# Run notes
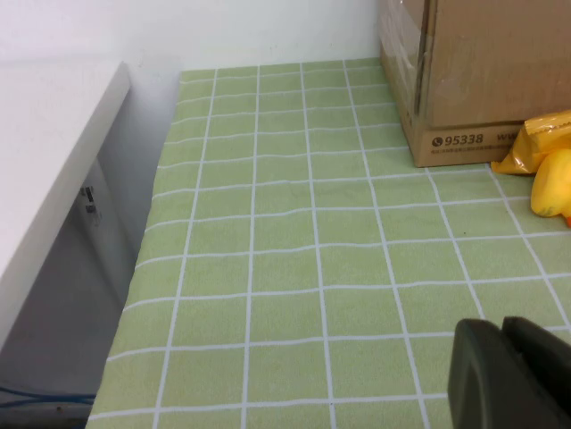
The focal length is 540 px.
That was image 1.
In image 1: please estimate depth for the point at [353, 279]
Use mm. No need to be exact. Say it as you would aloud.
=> three hundred fifty-six millimetres
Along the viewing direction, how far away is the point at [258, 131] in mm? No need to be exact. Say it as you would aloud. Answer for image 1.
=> five hundred six millimetres
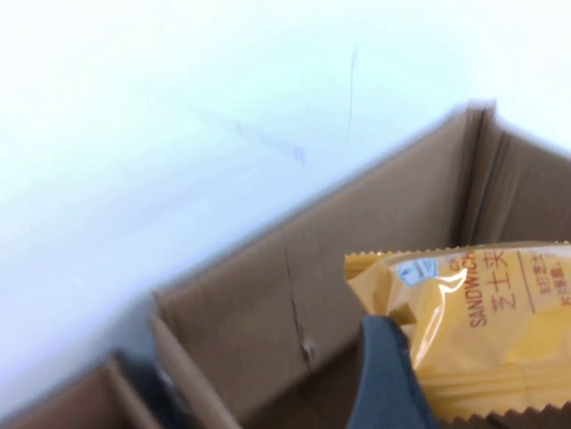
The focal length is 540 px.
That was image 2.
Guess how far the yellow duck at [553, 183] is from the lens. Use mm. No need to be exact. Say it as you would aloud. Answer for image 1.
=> three hundred seventy-six millimetres
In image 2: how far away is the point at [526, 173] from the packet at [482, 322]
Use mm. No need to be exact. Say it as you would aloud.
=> two hundred eighty-six millimetres
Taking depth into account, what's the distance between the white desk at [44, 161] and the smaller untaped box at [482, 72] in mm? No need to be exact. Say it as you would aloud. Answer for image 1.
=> three hundred fifty-one millimetres
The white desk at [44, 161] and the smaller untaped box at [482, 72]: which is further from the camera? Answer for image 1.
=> the white desk
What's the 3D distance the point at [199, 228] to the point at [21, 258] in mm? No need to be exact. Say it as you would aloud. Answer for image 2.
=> ninety-two millimetres
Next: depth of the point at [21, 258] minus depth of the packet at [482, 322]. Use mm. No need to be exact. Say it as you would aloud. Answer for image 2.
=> one hundred thirty-three millimetres
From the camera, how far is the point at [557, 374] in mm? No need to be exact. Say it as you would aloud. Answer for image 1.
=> eighty-nine millimetres
